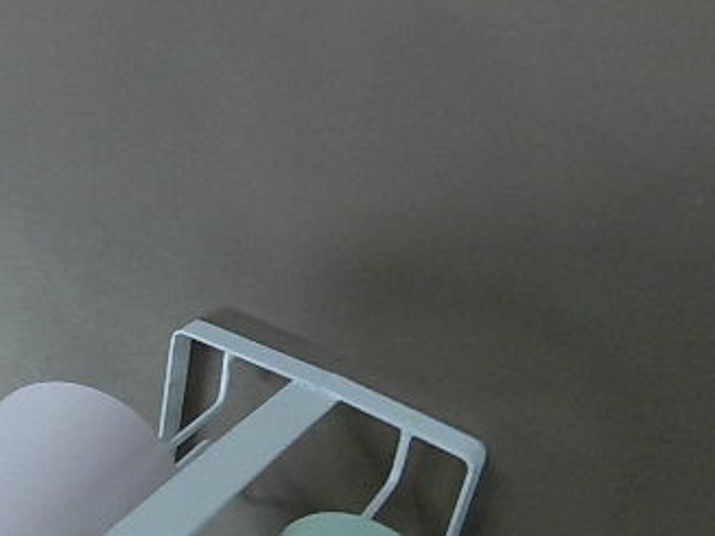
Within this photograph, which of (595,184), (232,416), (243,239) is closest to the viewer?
(595,184)

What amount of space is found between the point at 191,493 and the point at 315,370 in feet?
0.322

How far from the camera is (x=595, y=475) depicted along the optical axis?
0.366 meters

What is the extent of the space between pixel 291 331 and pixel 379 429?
0.052 metres

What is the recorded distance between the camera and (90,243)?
0.436 metres

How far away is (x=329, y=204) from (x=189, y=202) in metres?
0.063

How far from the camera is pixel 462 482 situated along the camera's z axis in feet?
1.274

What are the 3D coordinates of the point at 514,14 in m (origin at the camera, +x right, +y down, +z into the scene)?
(0.050, -0.081, 0.335)

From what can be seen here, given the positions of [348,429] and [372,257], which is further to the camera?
[348,429]

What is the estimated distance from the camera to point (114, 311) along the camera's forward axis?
0.440m

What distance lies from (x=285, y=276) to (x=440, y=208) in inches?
2.79

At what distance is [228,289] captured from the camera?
16.18 inches

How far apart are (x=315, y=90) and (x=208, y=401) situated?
5.68 inches

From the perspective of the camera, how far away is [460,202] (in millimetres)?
359

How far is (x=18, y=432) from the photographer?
326mm

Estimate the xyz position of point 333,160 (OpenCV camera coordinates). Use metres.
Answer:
(-0.009, -0.039, 0.376)

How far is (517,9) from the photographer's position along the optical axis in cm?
33.4

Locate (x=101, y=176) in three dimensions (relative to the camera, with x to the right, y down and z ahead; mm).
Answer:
(-108, -39, 423)

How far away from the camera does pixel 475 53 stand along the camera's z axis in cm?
34.3

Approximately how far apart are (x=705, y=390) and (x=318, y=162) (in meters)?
0.154

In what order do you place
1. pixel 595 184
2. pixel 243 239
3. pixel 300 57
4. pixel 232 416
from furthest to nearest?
pixel 232 416 > pixel 243 239 > pixel 300 57 > pixel 595 184

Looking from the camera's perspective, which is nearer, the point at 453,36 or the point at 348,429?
the point at 453,36

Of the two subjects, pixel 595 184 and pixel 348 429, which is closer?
pixel 595 184
